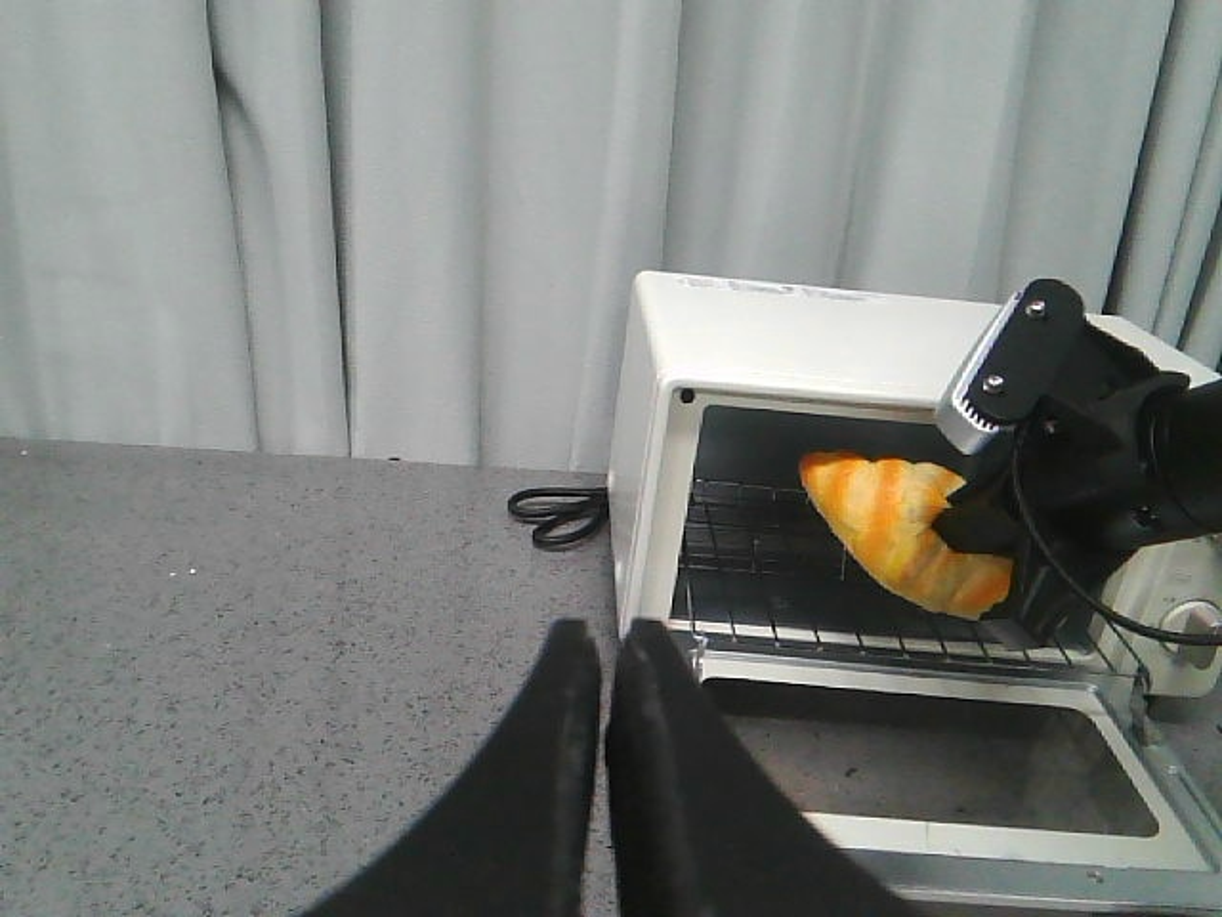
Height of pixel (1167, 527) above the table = 21 cm.
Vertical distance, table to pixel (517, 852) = 32 cm.
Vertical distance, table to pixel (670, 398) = 19 cm.
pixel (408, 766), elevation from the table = 0 cm.
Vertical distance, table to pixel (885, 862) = 3 cm.
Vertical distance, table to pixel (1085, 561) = 18 cm.
